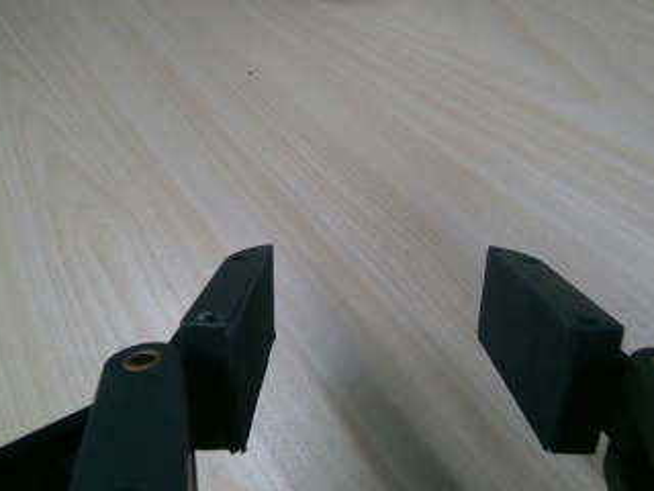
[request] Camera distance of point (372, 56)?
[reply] approximately 7.3 inches
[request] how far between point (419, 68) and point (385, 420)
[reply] approximately 5.2 inches
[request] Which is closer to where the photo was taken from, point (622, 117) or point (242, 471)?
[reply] point (242, 471)
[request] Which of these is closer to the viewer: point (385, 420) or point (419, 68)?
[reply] point (385, 420)
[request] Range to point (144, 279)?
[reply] approximately 6.2 inches
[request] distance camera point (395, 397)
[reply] approximately 4.8 inches
